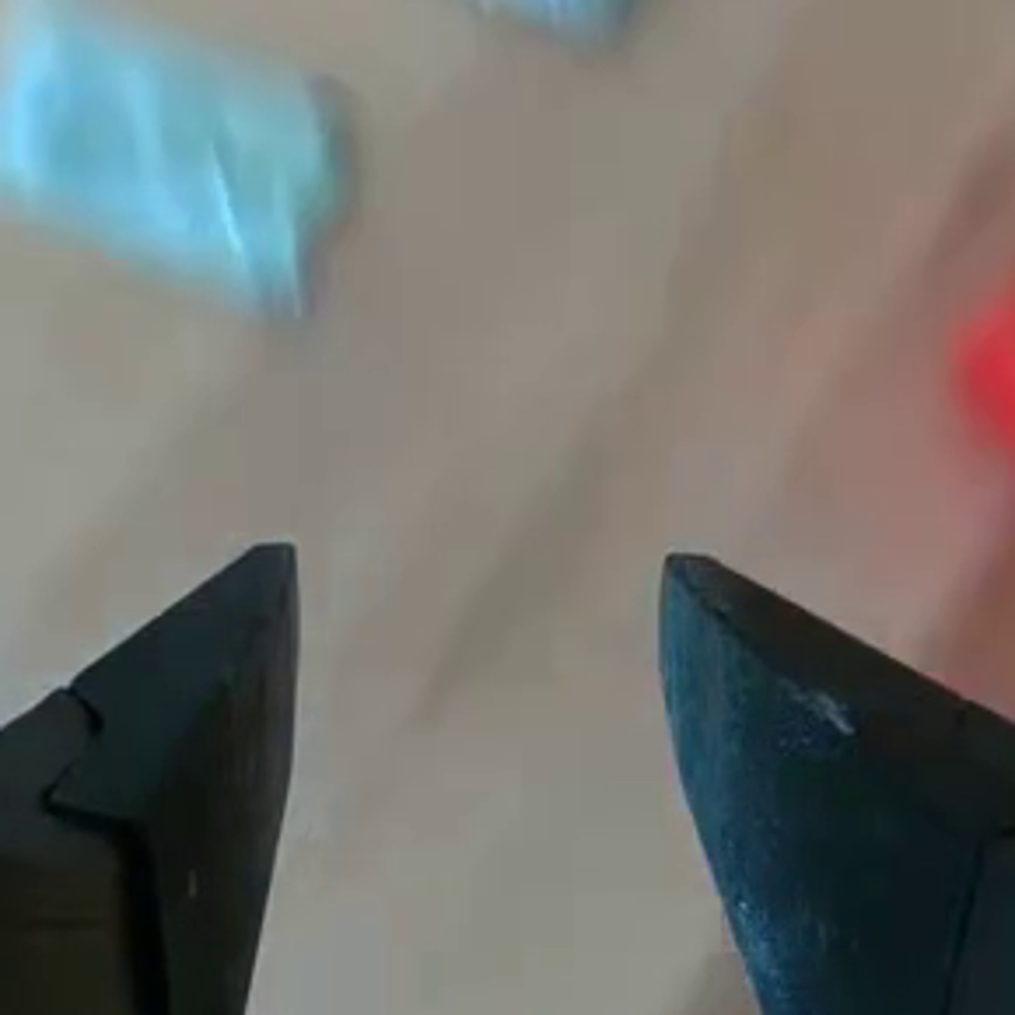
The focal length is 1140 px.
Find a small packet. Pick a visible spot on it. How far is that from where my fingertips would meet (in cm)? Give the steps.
Where the fingertips would meet: pixel (498, 614), depth ≈ 11.0 cm
Small packet: pixel (162, 141), depth ≈ 19.8 cm
Ahead = object depth - fingertip depth = 19.8 - 11.0 = 8.8 cm
Right of the fingertips ≈ -5.0 cm
Down from the fingertips ≈ -6.7 cm
Distance = √(ahead² + right² + down²) = √(8.8² + (-5.0)² + (-6.7)²) = 12.1 cm
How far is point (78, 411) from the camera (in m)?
0.199
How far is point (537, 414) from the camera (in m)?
0.204
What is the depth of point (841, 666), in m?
0.081
